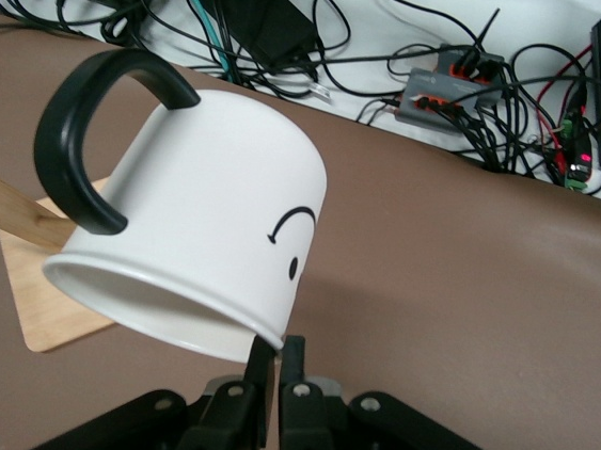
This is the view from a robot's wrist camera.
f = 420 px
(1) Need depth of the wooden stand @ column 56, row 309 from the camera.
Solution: roughly 43.5 cm
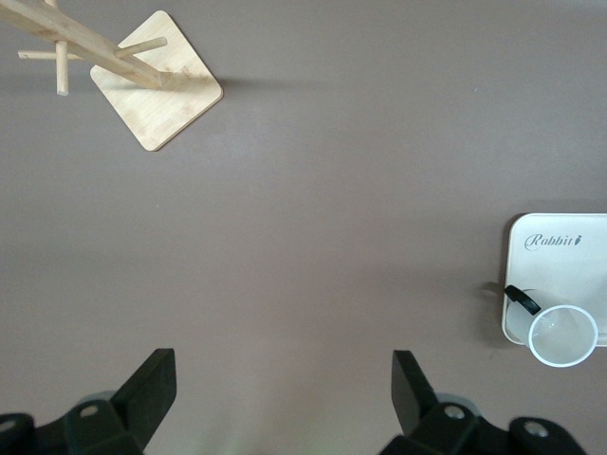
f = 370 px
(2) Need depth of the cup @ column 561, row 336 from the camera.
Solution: roughly 57.1 cm
